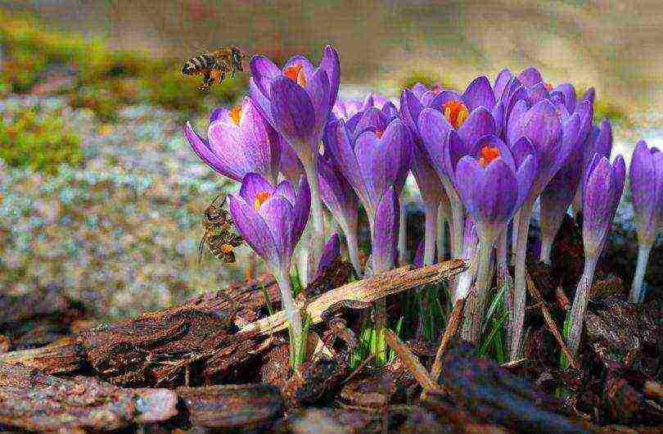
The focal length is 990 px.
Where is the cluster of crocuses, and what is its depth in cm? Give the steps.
Location: (444, 160)
Edge pixels: (195, 151), (660, 196)
Apparent size = √((660 - 195)² + (196 - 151)²) = 467 px
Physical size ≈ 13.7 cm
Distance = focal length × physical size / apparent size = 990 × 13.7 / 467 = 29.0 cm
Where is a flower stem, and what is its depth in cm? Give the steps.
Location: (520, 276)
Edge pixels: (514, 359), (525, 201)
Apparent size = √((525 - 514)² + (359 - 201)²) = 158 px
Physical size ≈ 4.7 cm
Distance = focal length × physical size / apparent size = 990 × 4.7 / 158 = 29.4 cm
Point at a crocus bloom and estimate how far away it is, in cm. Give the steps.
Location: (548, 161)
Edge pixels: (511, 358), (546, 100)
Apparent size = √((546 - 511)² + (358 - 100)²) = 260 px
Physical size ≈ 7.3 cm
Distance = focal length × physical size / apparent size = 990 × 7.3 / 260 = 27.8 cm
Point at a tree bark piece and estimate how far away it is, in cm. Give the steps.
Location: (366, 292)
Edge pixels: (240, 332), (464, 261)
Apparent size = √((464 - 240)² + (332 - 261)²) = 235 px
Physical size ≈ 6.9 cm
Distance = focal length × physical size / apparent size = 990 × 6.9 / 235 = 29.1 cm
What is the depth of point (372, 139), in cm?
28.5
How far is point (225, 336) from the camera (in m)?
0.300
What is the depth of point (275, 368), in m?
0.297
